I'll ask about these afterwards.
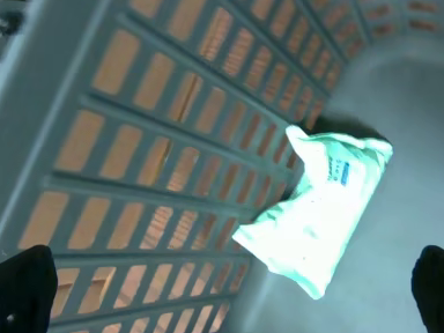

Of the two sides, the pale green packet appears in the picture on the right.
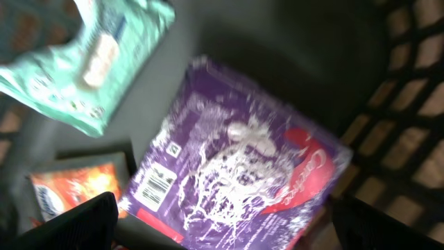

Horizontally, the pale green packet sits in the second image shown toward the left.
